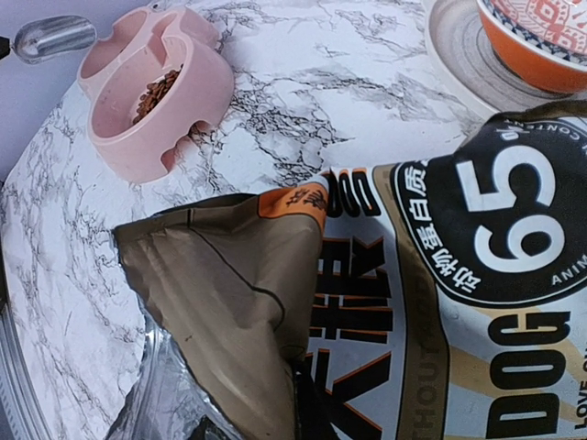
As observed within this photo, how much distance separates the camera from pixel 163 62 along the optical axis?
303mm

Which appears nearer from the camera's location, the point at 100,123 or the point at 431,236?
the point at 431,236

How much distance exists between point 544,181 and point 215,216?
0.13 metres

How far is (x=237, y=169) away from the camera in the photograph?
243 millimetres

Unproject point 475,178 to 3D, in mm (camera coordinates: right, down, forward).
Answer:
(78, -16, 113)

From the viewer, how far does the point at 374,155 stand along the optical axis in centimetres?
20.7

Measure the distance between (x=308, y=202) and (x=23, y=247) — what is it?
1.476 feet

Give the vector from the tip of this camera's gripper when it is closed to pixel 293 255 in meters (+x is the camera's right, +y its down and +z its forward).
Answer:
(0.001, -0.041, 0.000)

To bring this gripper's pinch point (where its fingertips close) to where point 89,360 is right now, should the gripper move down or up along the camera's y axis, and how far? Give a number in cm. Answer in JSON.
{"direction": "down", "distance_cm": 8.2}

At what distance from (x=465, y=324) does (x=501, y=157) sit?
0.09 m

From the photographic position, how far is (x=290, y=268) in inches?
3.59

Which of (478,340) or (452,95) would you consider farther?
(452,95)

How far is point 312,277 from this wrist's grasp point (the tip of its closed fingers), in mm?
34

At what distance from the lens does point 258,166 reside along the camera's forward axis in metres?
0.24

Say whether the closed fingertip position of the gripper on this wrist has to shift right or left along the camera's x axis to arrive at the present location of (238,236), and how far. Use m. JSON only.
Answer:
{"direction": "left", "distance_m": 0.018}

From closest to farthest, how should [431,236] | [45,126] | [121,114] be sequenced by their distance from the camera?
[431,236], [121,114], [45,126]

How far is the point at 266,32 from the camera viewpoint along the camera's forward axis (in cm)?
29.4

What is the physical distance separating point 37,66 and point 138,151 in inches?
16.93

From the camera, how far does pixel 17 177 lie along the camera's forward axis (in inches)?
16.92

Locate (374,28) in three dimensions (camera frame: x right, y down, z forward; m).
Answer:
(0.082, -0.173, 0.247)

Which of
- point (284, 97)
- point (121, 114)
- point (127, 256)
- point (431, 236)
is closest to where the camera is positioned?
point (127, 256)

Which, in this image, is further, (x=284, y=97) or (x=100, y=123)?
(x=100, y=123)

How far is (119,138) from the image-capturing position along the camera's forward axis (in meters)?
0.23

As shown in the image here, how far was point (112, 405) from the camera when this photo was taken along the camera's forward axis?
0.695ft

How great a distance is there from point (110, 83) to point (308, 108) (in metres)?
0.22

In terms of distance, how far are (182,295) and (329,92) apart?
20.8 centimetres

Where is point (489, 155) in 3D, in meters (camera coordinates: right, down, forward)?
(0.082, -0.025, 0.107)
